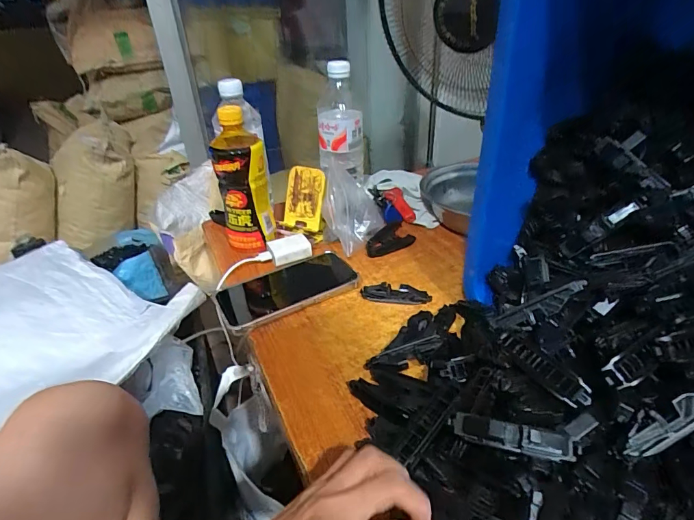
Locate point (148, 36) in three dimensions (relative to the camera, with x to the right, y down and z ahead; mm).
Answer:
(-701, -788, 1435)

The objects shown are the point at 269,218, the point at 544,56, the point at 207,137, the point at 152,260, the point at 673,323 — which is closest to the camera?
the point at 673,323

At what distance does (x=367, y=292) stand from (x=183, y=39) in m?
0.980

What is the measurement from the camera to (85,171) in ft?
3.881

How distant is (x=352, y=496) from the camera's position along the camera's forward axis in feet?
0.780

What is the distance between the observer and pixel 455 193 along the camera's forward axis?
2.233 feet

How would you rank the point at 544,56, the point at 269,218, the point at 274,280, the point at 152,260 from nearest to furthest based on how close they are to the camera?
the point at 544,56
the point at 269,218
the point at 274,280
the point at 152,260

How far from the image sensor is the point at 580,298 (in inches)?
13.18

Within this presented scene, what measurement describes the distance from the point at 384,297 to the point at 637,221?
25.2 centimetres

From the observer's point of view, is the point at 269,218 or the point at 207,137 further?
the point at 207,137

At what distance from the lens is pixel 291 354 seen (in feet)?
1.369

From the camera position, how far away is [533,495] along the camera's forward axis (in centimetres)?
25.2

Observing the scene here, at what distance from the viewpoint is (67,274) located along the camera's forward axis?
0.850m

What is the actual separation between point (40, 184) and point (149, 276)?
51.7cm

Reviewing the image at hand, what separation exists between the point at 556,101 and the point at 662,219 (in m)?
0.135

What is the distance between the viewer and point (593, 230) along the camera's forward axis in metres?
0.371

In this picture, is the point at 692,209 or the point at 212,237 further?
the point at 212,237

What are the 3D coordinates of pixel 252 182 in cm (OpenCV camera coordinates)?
(-12.2, -10.0, 52.2)

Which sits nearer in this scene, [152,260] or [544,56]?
[544,56]

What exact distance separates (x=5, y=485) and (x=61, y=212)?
1188 mm

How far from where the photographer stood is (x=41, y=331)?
733mm

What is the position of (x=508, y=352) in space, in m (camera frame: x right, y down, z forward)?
(0.126, 0.072, 0.318)

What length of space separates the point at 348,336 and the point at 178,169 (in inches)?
41.62
